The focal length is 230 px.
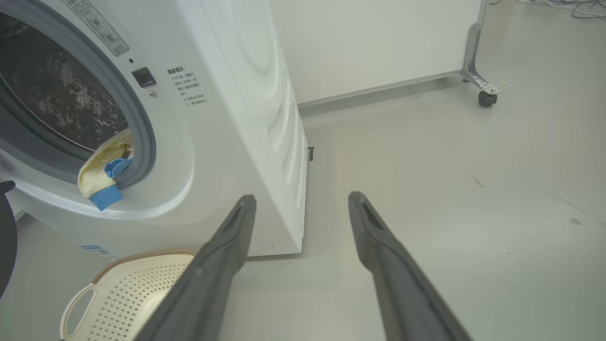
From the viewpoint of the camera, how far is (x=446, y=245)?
0.50 meters

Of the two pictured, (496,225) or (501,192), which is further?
(501,192)

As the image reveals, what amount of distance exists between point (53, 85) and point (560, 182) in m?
1.13

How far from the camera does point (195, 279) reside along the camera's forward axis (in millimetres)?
62

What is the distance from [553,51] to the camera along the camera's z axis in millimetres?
927

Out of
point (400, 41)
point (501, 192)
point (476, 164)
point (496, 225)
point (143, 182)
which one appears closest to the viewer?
point (143, 182)

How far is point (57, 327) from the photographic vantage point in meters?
0.58

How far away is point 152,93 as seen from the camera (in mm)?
299

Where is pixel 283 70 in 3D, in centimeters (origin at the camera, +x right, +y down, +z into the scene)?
(-4.6, -25.9, 59.8)

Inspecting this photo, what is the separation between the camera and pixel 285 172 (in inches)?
19.75

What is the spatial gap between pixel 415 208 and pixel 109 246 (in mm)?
777

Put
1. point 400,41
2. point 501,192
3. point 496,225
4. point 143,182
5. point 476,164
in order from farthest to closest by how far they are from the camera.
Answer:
point 400,41
point 476,164
point 501,192
point 496,225
point 143,182

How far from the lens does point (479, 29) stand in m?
0.76

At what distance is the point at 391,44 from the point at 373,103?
0.772 ft

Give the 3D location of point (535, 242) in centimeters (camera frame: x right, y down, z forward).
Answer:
(47.9, 14.5, 45.8)

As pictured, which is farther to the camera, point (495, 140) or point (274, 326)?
point (495, 140)

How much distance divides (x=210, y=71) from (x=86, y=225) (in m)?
0.51

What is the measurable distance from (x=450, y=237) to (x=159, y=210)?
0.62 m

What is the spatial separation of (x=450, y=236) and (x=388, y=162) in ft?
0.90

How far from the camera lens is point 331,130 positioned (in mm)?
910

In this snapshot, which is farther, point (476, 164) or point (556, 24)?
point (556, 24)

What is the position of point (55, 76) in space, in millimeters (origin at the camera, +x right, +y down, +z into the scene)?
(-475, -183, 425)

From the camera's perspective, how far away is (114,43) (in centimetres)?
26.0
